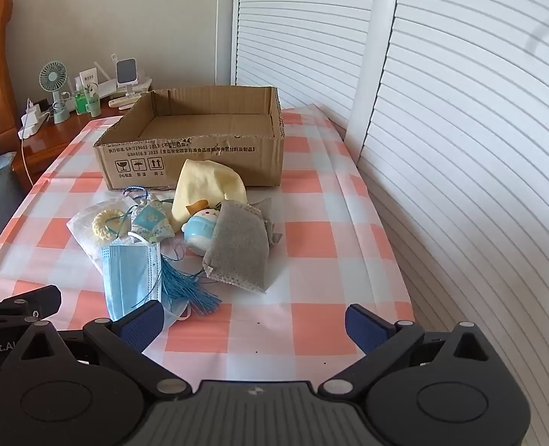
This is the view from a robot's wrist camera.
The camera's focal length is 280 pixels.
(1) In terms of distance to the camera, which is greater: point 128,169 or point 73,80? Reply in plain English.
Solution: It's point 73,80.
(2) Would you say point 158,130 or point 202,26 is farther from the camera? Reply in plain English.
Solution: Point 202,26, I'd say.
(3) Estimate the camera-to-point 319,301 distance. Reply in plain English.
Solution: The depth is 26.4 cm.
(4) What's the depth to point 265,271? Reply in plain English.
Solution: 27.6 cm from the camera.
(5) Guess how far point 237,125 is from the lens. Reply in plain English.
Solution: Maybe 50.0 cm.
